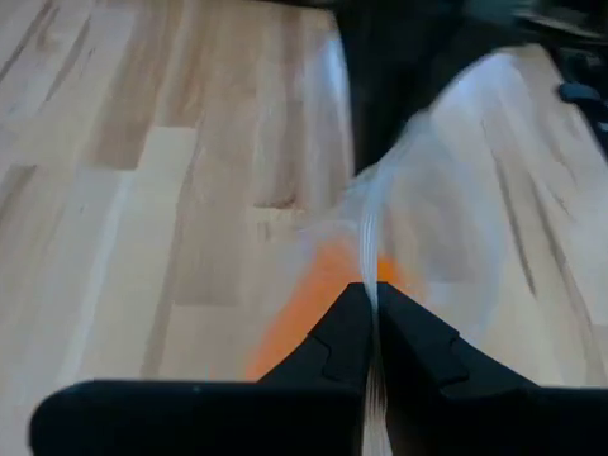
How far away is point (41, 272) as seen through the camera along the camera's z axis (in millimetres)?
268

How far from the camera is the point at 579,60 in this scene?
0.56 metres

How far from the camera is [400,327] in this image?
0.08 meters

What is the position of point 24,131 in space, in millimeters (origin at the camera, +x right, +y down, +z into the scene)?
(-220, -77, 331)

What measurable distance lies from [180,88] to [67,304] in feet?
0.72

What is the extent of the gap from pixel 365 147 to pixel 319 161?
0.633ft

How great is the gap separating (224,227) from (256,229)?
23mm

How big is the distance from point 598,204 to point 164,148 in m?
0.40

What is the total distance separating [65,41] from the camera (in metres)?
0.40

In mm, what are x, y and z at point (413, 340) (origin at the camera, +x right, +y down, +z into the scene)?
(19, 20, 70)

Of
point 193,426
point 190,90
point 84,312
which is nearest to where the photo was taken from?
point 193,426

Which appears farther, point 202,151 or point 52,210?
point 202,151

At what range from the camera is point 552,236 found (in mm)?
346

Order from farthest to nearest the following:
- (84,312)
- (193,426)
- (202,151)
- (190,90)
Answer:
(190,90)
(202,151)
(84,312)
(193,426)

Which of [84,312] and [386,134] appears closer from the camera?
[386,134]

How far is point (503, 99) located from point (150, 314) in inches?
16.62

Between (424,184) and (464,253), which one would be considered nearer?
(464,253)

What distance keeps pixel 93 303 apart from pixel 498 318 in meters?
0.28

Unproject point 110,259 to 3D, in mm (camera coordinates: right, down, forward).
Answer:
(-129, 21, 279)

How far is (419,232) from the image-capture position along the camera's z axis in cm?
32.8

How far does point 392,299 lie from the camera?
0.09m

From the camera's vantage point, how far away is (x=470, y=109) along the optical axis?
1.411ft

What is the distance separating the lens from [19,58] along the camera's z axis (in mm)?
377
